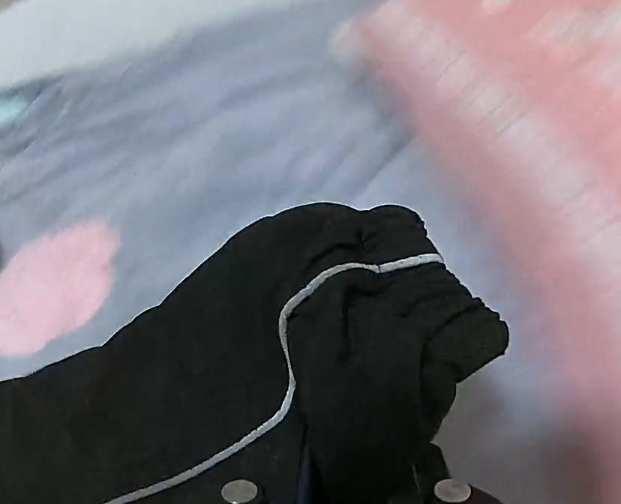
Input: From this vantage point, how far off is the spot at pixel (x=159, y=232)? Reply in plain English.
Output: Measured from the camera, the spot at pixel (x=159, y=232) is 32.6 centimeters away.
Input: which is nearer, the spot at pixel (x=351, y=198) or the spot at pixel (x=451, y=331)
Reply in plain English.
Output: The nearer to the camera, of the spot at pixel (x=351, y=198) and the spot at pixel (x=451, y=331), is the spot at pixel (x=451, y=331).
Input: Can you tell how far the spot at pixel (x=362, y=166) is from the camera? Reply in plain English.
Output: The camera's distance to the spot at pixel (x=362, y=166) comes out to 34.2 centimeters.
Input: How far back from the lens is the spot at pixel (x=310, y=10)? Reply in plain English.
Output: From the lens, the spot at pixel (x=310, y=10) is about 56.0 centimeters away.
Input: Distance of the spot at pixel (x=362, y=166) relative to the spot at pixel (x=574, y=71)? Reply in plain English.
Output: The 3D distance between the spot at pixel (x=574, y=71) and the spot at pixel (x=362, y=166) comes to 17.0 centimeters.
